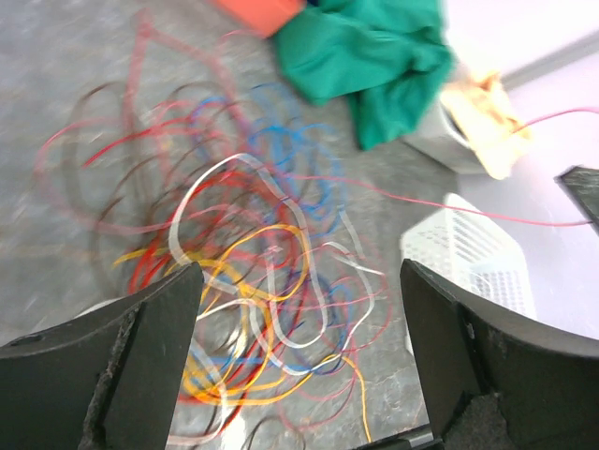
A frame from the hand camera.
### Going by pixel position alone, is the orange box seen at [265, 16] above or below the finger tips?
above

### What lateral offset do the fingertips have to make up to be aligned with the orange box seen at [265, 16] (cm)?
left by 4.6 cm

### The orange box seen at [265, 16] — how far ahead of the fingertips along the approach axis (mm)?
about 398 mm

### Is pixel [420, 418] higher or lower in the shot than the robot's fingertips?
lower

